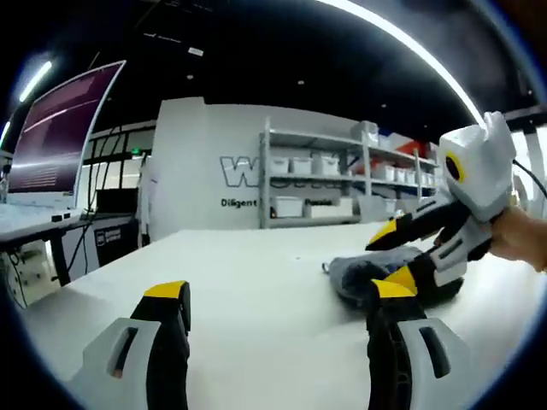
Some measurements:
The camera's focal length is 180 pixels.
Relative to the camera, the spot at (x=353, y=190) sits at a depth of 3.08 m.
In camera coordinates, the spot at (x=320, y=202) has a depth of 2.96 m.
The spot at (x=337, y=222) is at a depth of 2.84 m.
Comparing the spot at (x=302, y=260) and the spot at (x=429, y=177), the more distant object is the spot at (x=429, y=177).
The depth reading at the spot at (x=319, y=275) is 0.33 m.
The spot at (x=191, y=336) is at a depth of 0.14 m.
